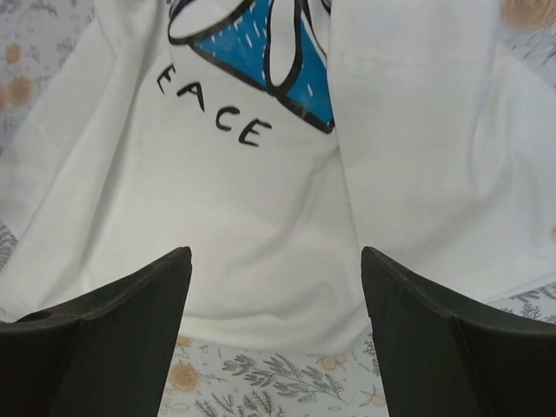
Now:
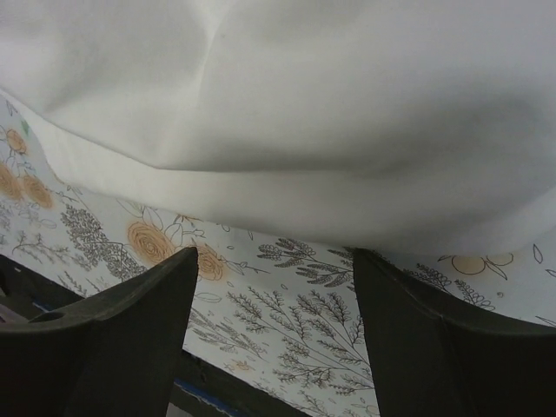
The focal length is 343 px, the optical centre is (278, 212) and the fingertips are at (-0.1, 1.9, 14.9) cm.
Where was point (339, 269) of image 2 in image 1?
[269, 373]
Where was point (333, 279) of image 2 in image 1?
[265, 380]
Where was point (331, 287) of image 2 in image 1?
[264, 387]
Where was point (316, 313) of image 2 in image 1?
[254, 408]
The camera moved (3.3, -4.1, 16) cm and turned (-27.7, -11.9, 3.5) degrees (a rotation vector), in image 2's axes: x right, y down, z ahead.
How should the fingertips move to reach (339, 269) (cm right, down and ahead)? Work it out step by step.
Match in image 1: (269, 373)
Lens distortion: small
Without the rotation = (269, 373) rotated by (27.7, 11.9, -3.5) degrees = (344, 195)
Shift in y = 195 − 269 = -74 px
Pixels from centre = 195 − 212 = -17 px
Depth = (focal length × move down − pixels from centre × move ahead) ÷ shift = (343 × (-4.1) − (-17) × 16) ÷ (-74) = (-1406.3 − (-272)) ÷ (-74) = -1134.3 ÷ (-74) = 15.3 cm
Right of the camera = (x − centre x) × depth ÷ focal length = (339 − 278) × 15.3 ÷ 343 = 2.7 cm
Down from the camera = (y − centre y) × depth ÷ focal length = (269 − 212) × 15.3 ÷ 343 = 2.5 cm
From the fingertips = (right, down, depth) − fingertips = (2.7, 2.5, 15.3) − (-0.1, 1.9, 14.9) = (2.8, 0.6, 0.4) cm
If I closed now, would that point be between the fingertips? maybe
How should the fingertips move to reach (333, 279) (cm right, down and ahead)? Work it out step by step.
Match in image 1: (265, 380)
Lens distortion: small
Without the rotation = (265, 380) rotated by (27.7, 11.9, -3.5) degrees = (340, 201)
Shift in y = 201 − 279 = -78 px
Pixels from centre = 201 − 212 = -11 px
Depth = (focal length × move down − pixels from centre × move ahead) ÷ shift = (343 × (-4.1) − (-11) × 16) ÷ (-78) = (-1406.3 − (-176)) ÷ (-78) = -1230.3 ÷ (-78) = 15.8 cm
Right of the camera = (x − centre x) × depth ÷ focal length = (333 − 278) × 15.8 ÷ 343 = 2.5 cm
Down from the camera = (y − centre y) × depth ÷ focal length = (279 − 212) × 15.8 ÷ 343 = 3.1 cm
From the fingertips = (right, down, depth) − fingertips = (2.5, 3.1, 15.8) − (-0.1, 1.9, 14.9) = (2.6, 1.2, 0.9) cm
If I closed now, would that point be between the fingertips? maybe
